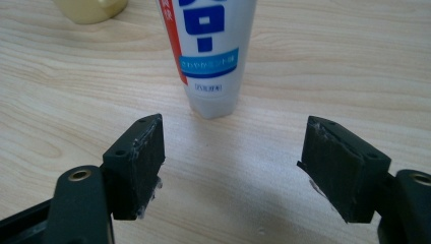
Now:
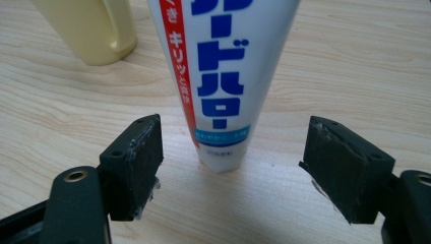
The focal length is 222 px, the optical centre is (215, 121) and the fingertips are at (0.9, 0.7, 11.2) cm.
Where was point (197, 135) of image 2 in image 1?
[183, 65]
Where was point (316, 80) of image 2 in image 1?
[313, 32]
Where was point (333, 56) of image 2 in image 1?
[332, 9]
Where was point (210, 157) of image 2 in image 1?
[200, 94]
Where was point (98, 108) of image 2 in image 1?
[87, 63]
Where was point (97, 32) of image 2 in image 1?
out of view
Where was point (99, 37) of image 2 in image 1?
out of view
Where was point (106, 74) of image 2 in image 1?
[95, 32]
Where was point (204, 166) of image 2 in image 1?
[195, 112]
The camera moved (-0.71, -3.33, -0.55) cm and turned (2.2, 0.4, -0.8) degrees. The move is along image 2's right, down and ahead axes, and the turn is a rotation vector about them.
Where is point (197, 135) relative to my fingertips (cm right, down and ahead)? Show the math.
In image 1: (183, 65)
Lens distortion: small
Corrected for the turn = (183, 65) rotated by (-2.2, -0.4, 0.8) degrees = (182, 73)
Shift in y = 73 - 135 = -62 px
Pixels from centre = 73 - 121 = -48 px
Depth = (focal length * move down - pixels from centre * move ahead) / shift = (222 * (-3.33) - (-48) * (-0.55)) / (-62) = (-739.26 - 26.4) / (-62) = -765.66 / (-62) = 12.3 cm
Right of the camera = (x - centre x) * depth / focal length = (197 - 215) * 12.3 / 222 = -1.0 cm
Down from the camera = (y - centre y) * depth / focal length = (135 - 121) * 12.3 / 222 = 0.8 cm
From the fingertips = (right, down, depth) - fingertips = (-1.0, 0.8, 12.3) - (0.9, 0.7, 11.2) = (-1.9, 0.1, 1.1) cm
Between the fingers? maybe
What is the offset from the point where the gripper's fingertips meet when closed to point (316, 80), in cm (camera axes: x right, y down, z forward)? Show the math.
In image 1: (313, 32)
Lens distortion: small
Corrected for the turn = (313, 32) rotated by (-2.2, -0.4, 0.8) degrees = (311, 43)
Shift in y = 43 - 80 = -37 px
Pixels from centre = 43 - 121 = -78 px
Depth = (focal length * move down - pixels from centre * move ahead) / shift = (222 * (-3.33) - (-78) * (-0.55)) / (-37) = (-739.26 - 42.9) / (-37) = -782.16 / (-37) = 21.1 cm
Right of the camera = (x - centre x) * depth / focal length = (316 - 215) * 21.1 / 222 = 9.6 cm
Down from the camera = (y - centre y) * depth / focal length = (80 - 121) * 21.1 / 222 = -3.9 cm
From the fingertips = (right, down, depth) - fingertips = (9.6, -3.9, 21.1) - (0.9, 0.7, 11.2) = (8.7, -4.6, 9.9) cm
Between the fingers? no
